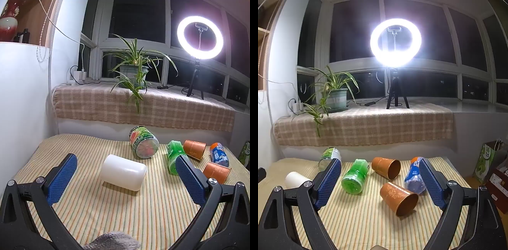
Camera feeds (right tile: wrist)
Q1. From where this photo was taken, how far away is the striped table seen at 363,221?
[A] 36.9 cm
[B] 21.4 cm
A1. [B]

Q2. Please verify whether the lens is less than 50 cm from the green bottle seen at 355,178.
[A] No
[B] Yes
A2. [B]

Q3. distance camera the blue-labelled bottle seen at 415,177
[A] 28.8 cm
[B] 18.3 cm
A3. [A]

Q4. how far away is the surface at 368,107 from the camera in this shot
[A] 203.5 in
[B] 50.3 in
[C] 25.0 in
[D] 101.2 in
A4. [C]

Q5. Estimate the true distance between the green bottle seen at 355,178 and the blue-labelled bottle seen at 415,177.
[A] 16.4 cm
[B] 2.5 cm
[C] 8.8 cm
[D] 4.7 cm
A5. [A]

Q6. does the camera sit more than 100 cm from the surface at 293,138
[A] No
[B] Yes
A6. [A]

